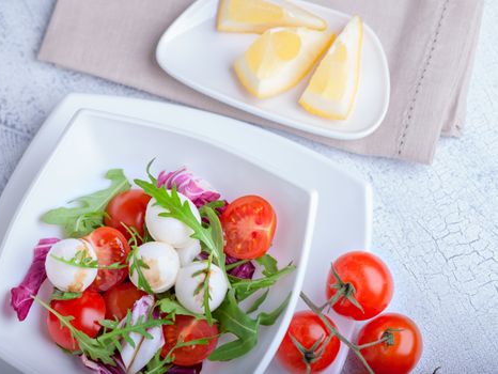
The camera depth at point column 96, row 263 is 46.5 cm.
The halved cherry tomato at column 108, row 256 is at a depth of 48.0 cm.
The range from the camera to the lemon wedge at column 337, row 76 is 53.3 cm.
The camera sees the mozzarella ball at column 169, row 224 at a depth of 46.9 cm.
The red tomato at column 362, row 283 is at a depth of 49.1 cm.
The z-distance from the camera to point column 337, row 321 is 50.3 cm.
From the viewpoint of this photo, point column 226, row 229 is 48.7 cm away.
The estimated depth of point column 495, row 294 from the camera is 53.4 cm.
